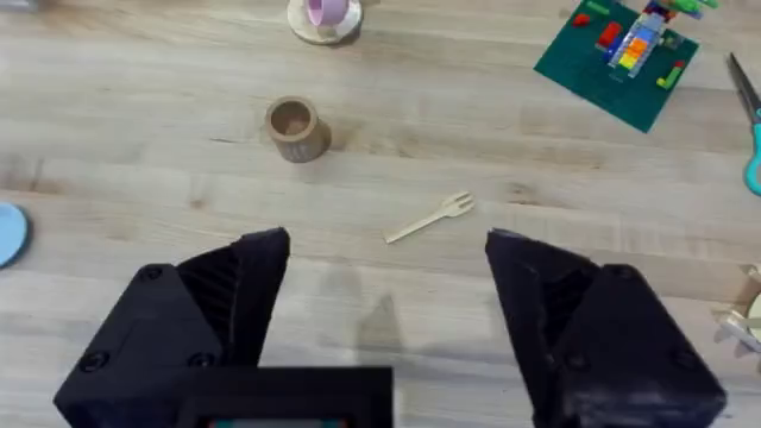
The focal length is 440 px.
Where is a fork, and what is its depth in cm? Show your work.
Location: (431, 219)
Edge pixels: (385, 240), (472, 197)
Apparent size = √((472 − 385)² + (240 − 197)²) = 97 px
True size ≈ 11.4 cm
Distance from the camera = focal length × true size / apparent size = 440 × 11.4 / 97 = 51.7 cm
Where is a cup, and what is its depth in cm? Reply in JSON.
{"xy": [293, 126], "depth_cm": 51.1}
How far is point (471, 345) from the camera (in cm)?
45.7
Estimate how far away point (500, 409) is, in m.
0.438
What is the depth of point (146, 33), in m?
0.585
